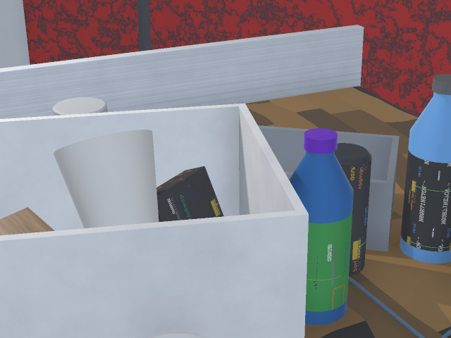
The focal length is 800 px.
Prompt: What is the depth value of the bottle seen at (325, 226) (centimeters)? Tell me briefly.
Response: Depth: 72.0 centimeters.

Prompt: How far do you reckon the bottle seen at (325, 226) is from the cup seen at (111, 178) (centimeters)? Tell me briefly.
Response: Close to 19.7 centimeters.

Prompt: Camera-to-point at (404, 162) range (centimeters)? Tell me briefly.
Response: Depth: 111.8 centimeters.

